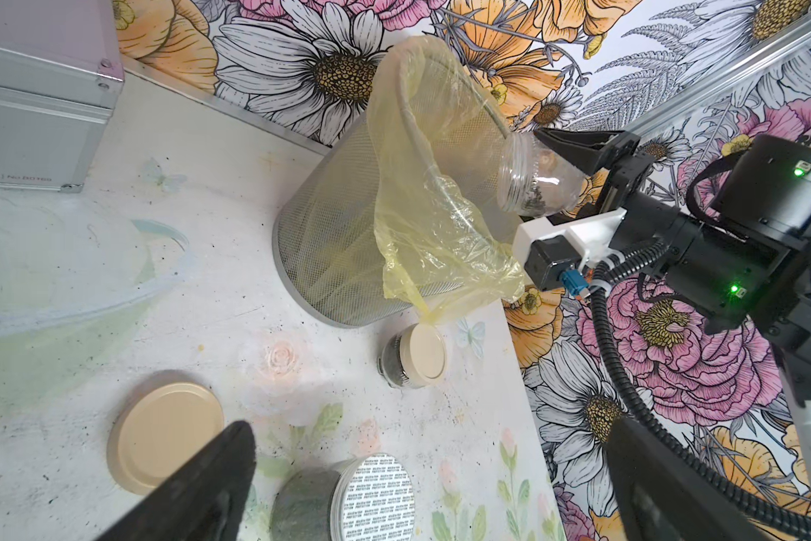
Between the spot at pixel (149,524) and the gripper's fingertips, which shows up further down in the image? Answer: the spot at pixel (149,524)
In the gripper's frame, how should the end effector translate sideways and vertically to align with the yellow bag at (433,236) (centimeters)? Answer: left: 0.2 cm / down: 5.7 cm
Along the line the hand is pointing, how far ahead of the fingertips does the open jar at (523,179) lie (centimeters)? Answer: around 29.2 cm
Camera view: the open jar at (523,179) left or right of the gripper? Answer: right
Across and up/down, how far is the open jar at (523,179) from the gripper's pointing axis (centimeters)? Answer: right: 8.8 cm / down: 3.1 cm
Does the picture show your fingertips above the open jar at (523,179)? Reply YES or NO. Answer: NO
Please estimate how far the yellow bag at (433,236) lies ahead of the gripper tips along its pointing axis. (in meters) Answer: around 0.224 m
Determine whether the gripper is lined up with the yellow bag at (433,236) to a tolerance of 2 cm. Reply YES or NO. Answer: NO
